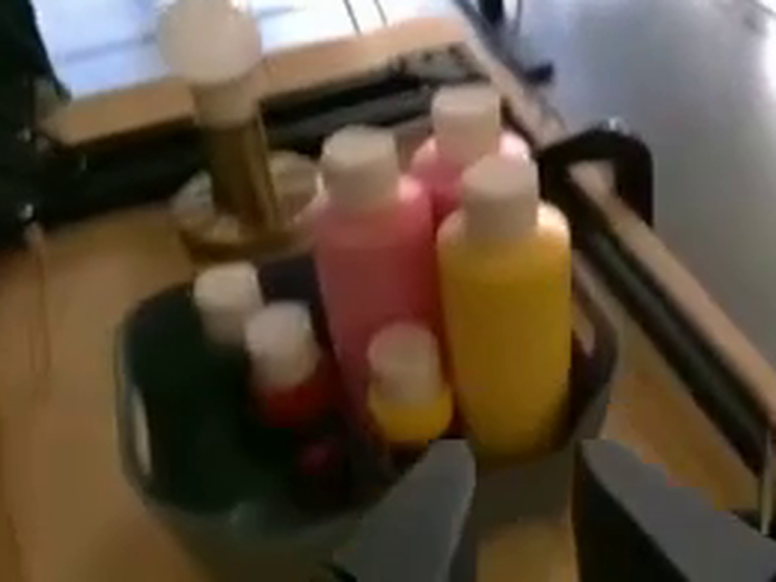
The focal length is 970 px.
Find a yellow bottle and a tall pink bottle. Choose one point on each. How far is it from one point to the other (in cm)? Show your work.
Yellow bottle: pixel (503, 247), depth ≈ 34.5 cm
Tall pink bottle: pixel (465, 111), depth ≈ 37.6 cm
Offset in the image plane ≈ 5.7 cm
Depth offset = 37.6 - 34.5 = 3.1 cm
Total distance = sqrt(offset in the image plane^2 + depth offset^2) = sqrt(5.7^2 + 3.1^2) = 6.5 cm
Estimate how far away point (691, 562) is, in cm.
7.4
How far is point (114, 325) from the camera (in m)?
0.555
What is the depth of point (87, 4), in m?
3.000
